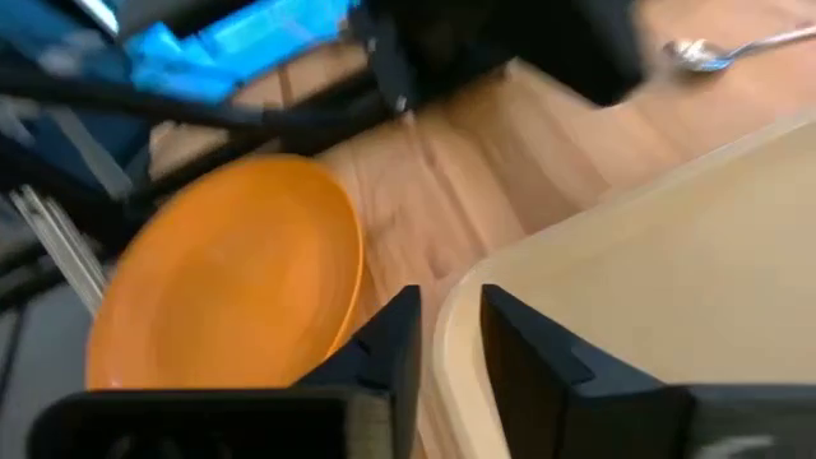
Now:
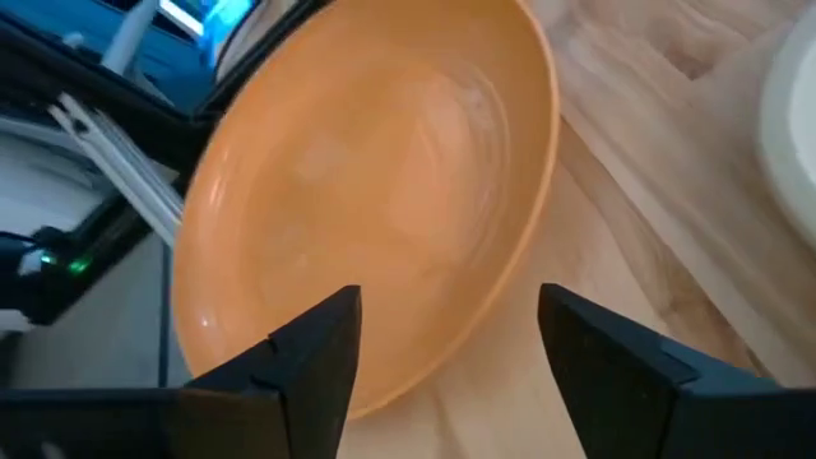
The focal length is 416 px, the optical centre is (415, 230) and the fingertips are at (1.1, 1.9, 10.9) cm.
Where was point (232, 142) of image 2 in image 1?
[155, 248]
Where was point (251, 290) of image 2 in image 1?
[153, 357]
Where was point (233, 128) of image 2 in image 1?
[157, 237]
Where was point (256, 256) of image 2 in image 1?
[161, 332]
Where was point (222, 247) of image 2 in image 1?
[134, 321]
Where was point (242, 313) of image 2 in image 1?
[144, 377]
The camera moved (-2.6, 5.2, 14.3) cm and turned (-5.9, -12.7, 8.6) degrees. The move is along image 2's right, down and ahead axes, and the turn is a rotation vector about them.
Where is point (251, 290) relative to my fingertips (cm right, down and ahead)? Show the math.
Same point in image 1: (153, 357)
Lens distortion: small, but the parallax is too slight for a reliable depth
Depth by eye ≈ 24.3 cm
Right of the camera = (x - centre x) * depth / focal length = (251 - 415) * 24.3 / 416 = -9.6 cm
Down from the camera = (y - centre y) * depth / focal length = (290 - 230) * 24.3 / 416 = 3.5 cm
Offset = (right, down, depth) - fingertips = (-9.6, 3.5, 24.3) - (1.1, 1.9, 10.9) = (-10.7, 1.6, 13.4) cm
Between the fingers? no
